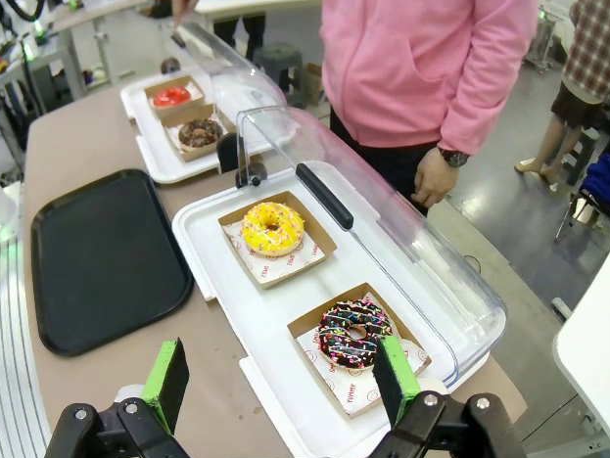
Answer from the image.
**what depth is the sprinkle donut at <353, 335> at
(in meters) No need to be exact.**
0.43

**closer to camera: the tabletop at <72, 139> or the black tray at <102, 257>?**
black tray

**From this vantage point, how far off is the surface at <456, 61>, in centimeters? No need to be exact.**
49

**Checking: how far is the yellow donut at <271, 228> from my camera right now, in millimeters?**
542

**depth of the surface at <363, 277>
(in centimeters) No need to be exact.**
52

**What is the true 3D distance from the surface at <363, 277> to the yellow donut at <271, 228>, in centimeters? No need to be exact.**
16

